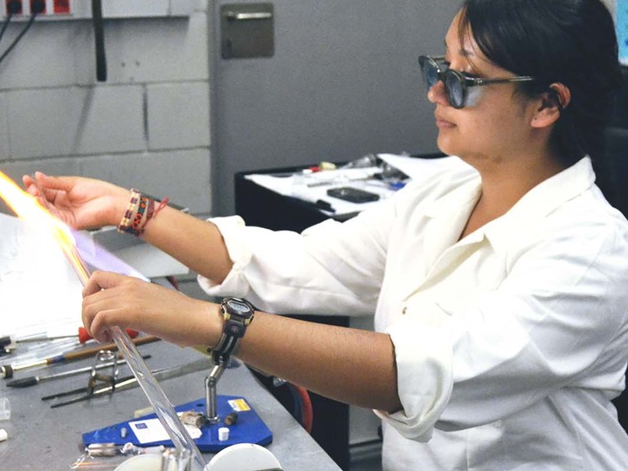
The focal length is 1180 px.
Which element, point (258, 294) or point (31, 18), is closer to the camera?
point (258, 294)

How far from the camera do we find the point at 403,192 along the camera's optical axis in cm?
185

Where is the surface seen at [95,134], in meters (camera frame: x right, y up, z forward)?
(-0.69, 0.32, 3.76)

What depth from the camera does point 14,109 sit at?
12.0 ft

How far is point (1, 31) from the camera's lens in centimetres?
358

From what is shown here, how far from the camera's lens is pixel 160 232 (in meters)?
1.89

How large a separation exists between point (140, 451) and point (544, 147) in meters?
0.68

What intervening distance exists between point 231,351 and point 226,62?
8.83 feet

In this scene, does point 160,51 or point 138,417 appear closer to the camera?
point 138,417

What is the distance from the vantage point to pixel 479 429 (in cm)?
150

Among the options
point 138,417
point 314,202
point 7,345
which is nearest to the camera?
point 138,417

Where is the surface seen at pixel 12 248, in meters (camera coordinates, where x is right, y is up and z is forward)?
(-0.56, -0.03, 2.19)

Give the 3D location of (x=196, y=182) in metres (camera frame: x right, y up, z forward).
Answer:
(-0.39, 0.17, 3.89)

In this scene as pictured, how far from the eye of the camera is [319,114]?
4.08 meters

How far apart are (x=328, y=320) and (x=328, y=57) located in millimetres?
1607

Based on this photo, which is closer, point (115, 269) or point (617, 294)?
point (617, 294)

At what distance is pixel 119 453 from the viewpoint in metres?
1.55

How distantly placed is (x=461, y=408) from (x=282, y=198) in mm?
1717

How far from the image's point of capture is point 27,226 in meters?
2.25

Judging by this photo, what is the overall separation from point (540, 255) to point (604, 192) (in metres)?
0.25

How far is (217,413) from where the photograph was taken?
1.65m

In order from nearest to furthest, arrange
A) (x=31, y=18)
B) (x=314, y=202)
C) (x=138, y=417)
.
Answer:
1. (x=138, y=417)
2. (x=314, y=202)
3. (x=31, y=18)

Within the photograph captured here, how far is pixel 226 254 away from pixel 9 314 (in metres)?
0.43
